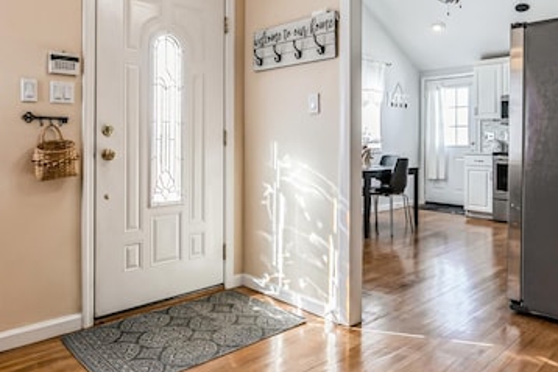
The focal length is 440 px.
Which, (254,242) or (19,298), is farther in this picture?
(254,242)

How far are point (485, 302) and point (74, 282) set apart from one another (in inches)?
105

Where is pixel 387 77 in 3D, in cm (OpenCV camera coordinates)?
(168, -175, 695)

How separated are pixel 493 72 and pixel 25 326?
660cm

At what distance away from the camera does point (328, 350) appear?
2440 millimetres

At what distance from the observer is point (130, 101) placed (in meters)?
2.67

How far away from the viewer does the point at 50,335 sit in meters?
2.46

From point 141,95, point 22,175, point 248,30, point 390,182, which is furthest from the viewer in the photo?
point 390,182

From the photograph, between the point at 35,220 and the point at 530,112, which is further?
the point at 530,112

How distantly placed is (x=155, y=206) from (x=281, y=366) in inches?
50.1

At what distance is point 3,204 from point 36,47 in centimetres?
86

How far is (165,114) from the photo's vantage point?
287 cm

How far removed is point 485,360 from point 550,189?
3.79 ft

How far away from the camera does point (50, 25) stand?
7.49 ft

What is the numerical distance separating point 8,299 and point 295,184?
1.79 metres

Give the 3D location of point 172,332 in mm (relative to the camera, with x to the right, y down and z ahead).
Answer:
(-620, 824, 2570)

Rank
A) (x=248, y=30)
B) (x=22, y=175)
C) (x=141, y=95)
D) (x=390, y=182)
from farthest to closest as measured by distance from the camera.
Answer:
(x=390, y=182) > (x=248, y=30) > (x=141, y=95) > (x=22, y=175)

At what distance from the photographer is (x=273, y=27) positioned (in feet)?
9.80

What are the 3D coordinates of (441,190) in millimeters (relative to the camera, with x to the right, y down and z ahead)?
(2669, 38, 7561)

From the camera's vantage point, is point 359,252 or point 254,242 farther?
point 254,242

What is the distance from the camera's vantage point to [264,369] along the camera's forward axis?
223 centimetres

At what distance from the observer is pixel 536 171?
9.45ft

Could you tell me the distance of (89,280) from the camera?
102 inches
